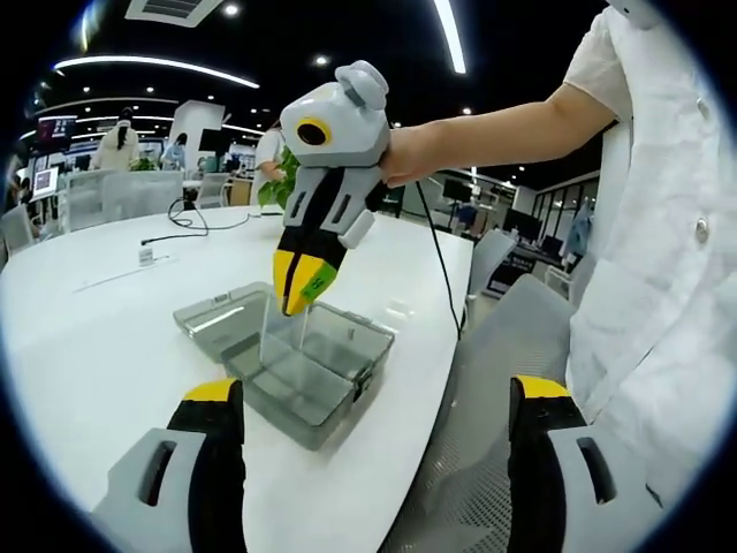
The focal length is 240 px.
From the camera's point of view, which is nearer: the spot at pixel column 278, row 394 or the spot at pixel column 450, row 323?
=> the spot at pixel column 278, row 394
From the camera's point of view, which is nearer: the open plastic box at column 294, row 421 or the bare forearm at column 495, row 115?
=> the open plastic box
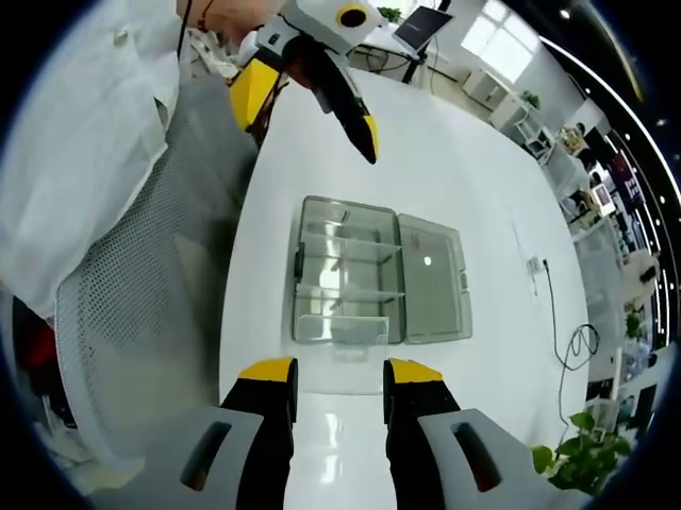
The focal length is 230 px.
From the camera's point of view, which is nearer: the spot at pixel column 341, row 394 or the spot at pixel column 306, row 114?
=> the spot at pixel column 341, row 394
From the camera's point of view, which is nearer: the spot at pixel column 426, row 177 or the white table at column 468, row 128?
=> the spot at pixel column 426, row 177
